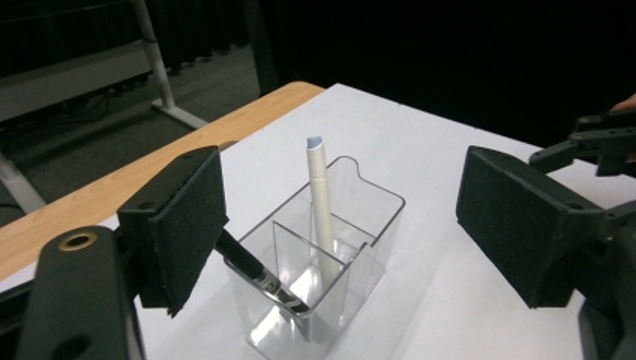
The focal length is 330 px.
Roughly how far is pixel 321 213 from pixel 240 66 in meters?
2.369

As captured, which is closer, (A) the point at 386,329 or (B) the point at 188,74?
(A) the point at 386,329

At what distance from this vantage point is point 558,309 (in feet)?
0.900

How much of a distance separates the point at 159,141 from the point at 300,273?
162.0cm

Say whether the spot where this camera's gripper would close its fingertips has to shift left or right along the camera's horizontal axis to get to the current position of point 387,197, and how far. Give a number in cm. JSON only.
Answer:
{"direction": "right", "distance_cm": 4.5}

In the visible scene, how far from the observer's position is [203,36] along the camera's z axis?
2325mm

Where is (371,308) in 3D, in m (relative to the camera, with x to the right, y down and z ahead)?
(0.045, 0.108, 0.274)

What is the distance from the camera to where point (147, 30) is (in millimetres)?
1529

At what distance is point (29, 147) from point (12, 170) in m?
0.311

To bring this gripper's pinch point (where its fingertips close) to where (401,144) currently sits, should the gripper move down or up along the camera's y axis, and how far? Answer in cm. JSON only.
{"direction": "up", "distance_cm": 5.2}

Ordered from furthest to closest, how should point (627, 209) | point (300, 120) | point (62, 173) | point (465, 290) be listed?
1. point (62, 173)
2. point (300, 120)
3. point (465, 290)
4. point (627, 209)

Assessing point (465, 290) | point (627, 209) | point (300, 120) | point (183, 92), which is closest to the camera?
point (627, 209)

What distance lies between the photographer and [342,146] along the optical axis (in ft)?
1.492

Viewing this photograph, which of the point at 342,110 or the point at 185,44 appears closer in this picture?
the point at 342,110

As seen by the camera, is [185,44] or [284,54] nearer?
[284,54]

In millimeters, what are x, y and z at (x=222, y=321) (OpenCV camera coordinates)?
(-77, 115, 263)

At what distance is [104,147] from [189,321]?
1.653 meters

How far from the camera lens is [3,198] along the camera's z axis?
1394 mm

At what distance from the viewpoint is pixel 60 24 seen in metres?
1.599

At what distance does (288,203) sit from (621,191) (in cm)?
40.9

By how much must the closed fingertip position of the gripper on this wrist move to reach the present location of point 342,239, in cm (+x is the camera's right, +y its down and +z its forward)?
(0.9, 4.2, 13.1)

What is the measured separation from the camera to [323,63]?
3.375 ft

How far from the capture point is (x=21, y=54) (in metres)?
1.522

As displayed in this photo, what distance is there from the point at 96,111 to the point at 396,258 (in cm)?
211.3

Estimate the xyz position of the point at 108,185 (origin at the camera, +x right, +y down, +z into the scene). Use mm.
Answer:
(-266, 6, 411)

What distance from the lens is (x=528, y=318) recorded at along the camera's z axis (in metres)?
0.268

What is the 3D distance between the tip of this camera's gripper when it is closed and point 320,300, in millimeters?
84
